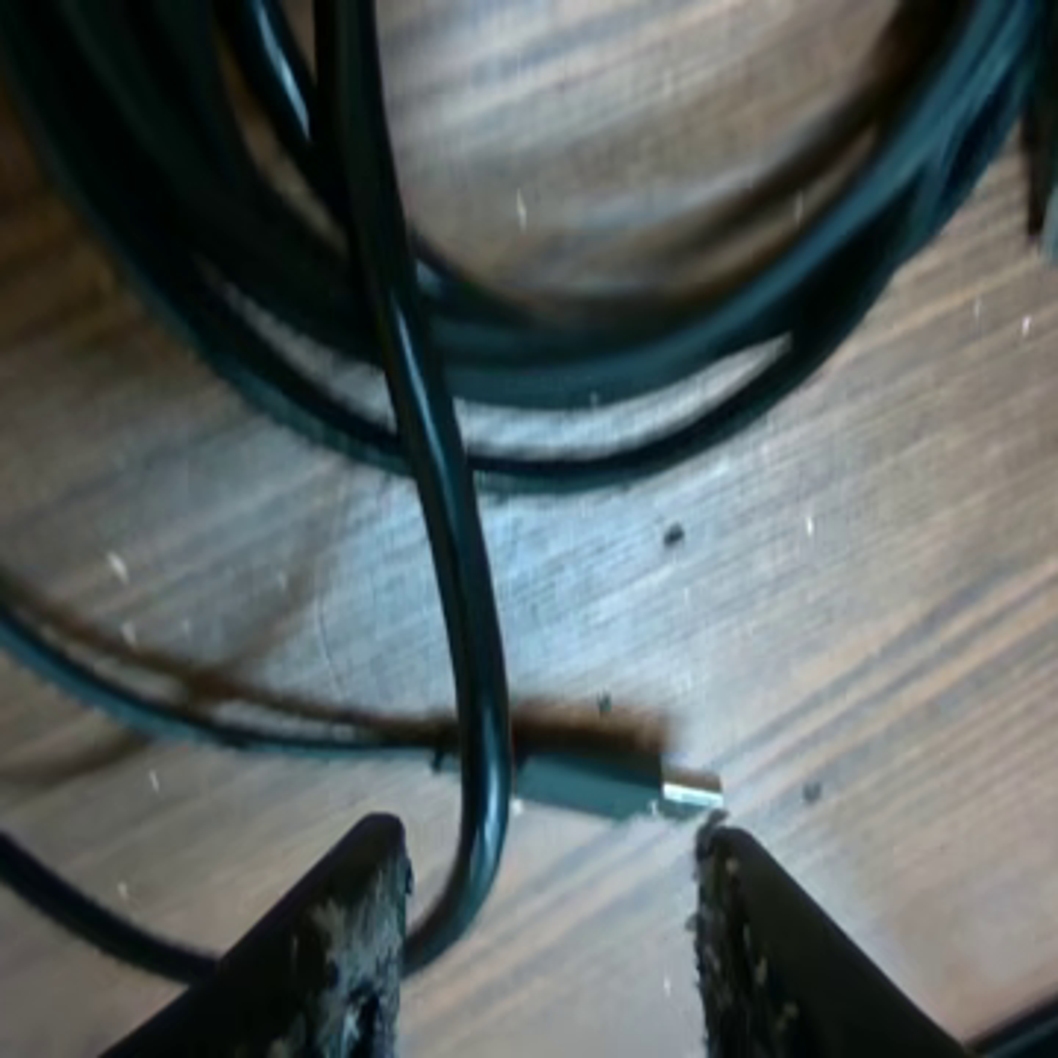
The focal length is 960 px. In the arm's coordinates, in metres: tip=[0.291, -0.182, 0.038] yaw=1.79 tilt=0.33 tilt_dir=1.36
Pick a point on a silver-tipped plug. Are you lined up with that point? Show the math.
Silver-tipped plug: at (624, 792)
Spot straight below the gripper: (470, 617)
Gap right in the picture ≈ 0.023 m
Gap up in the picture ≈ -0.042 m
Picture right, in the arm's axes = (cos(yaw), sin(yaw)) = (cos(1.79), sin(1.79)) = (-0.217, 0.976)
Picture up, in the arm's axes = (-sin(yaw), cos(yaw)) = (-0.976, -0.217)
Move = gap right × picture right + gap up × picture up = 0.023 × (-0.217, 0.976) + (-0.042) × (-0.976, -0.217) = (0.036, 0.032) m
Goal = tip + move = (0.291, -0.182) + (0.036, 0.032) = (0.327, -0.150) m
Distance to move = √(0.036² + 0.032²) = 0.048 m
Lined up (within 0.02 m)? 0.048 ≥ 0.02, so no
